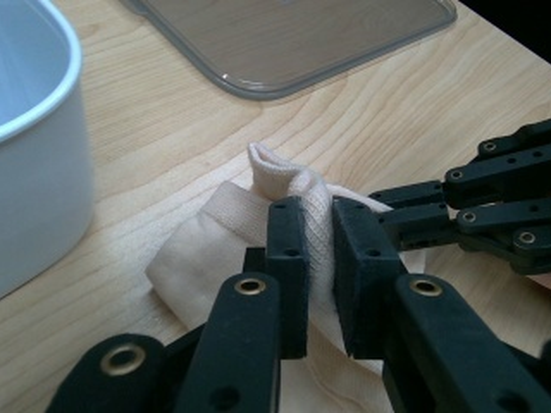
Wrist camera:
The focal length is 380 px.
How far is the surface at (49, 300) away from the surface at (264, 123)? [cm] It comes to 14.0 cm.
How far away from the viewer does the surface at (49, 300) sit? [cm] Maybe 13.7 cm.
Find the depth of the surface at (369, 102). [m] 0.260 m, roughly.
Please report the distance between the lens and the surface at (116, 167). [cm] It's about 17.6 cm away.
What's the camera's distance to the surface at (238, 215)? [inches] Depth: 4.9 in.
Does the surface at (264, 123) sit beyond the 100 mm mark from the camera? Yes
